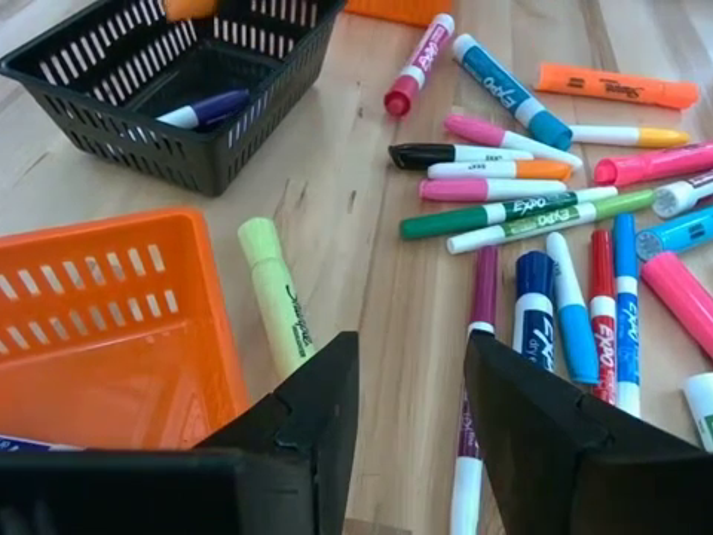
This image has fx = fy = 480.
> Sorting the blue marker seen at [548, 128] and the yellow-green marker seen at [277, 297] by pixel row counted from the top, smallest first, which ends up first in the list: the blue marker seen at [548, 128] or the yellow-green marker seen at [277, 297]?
The blue marker.
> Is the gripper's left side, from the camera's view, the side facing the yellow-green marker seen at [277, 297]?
Yes.
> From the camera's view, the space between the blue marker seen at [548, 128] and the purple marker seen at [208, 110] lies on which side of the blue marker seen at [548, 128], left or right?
Left.
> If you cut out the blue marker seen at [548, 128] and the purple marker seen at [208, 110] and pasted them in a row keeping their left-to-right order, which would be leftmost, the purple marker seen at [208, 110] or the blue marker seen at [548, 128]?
The purple marker.
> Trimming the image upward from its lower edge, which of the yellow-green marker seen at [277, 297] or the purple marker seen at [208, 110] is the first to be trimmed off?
The yellow-green marker.
